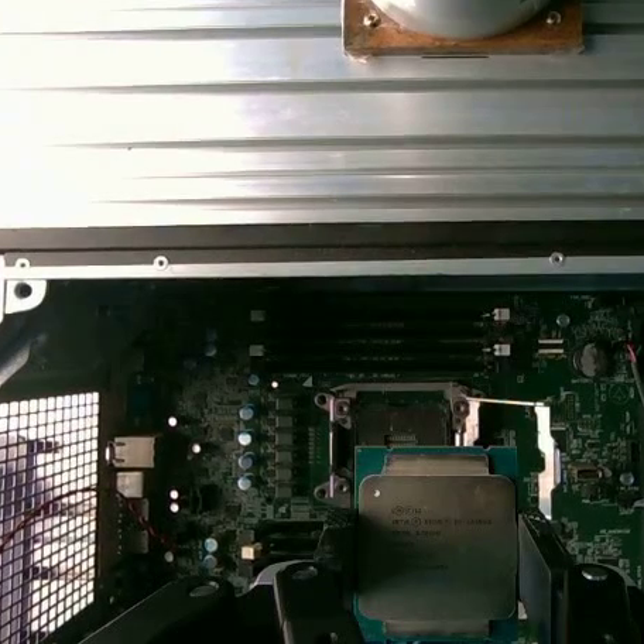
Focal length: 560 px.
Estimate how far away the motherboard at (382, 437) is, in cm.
33.2
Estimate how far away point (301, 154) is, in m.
0.368
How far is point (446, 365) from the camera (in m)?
0.337
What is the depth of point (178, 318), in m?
0.344
